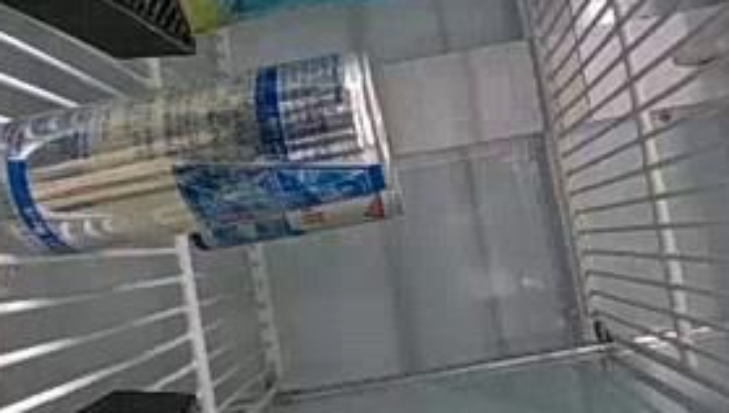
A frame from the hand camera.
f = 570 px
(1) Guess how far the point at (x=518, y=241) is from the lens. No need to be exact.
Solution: 50 centimetres
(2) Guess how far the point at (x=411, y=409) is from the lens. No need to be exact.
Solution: 39 centimetres
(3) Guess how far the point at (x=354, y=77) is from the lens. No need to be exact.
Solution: 20 centimetres
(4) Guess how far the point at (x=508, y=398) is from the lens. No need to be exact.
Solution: 37 centimetres
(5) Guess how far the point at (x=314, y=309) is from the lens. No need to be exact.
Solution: 52 centimetres
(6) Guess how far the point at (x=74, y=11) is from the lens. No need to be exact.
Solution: 15 centimetres
